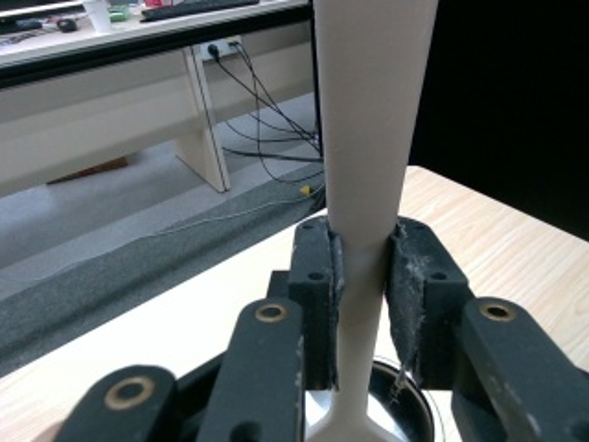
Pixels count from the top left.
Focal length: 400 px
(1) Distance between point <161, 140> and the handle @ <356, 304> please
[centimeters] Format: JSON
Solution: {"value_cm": 137.3}
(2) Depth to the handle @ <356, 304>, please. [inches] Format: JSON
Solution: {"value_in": 4.5}
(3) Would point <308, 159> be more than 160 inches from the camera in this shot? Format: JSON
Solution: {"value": false}
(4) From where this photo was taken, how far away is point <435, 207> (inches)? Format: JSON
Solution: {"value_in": 23.1}
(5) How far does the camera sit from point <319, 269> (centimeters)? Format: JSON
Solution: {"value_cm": 8.3}
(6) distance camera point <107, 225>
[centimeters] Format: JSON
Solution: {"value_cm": 150.3}
